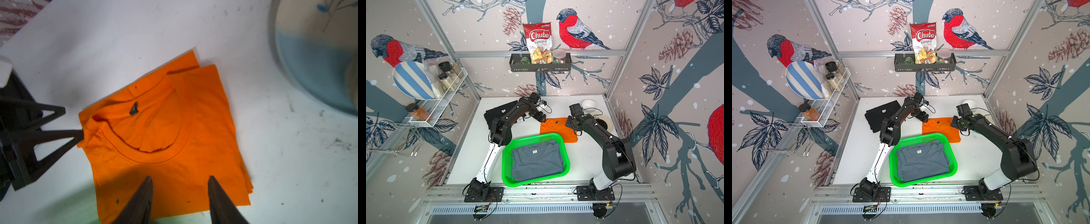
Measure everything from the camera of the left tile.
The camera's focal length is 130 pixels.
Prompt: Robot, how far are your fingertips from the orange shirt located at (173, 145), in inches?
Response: 4.0 inches

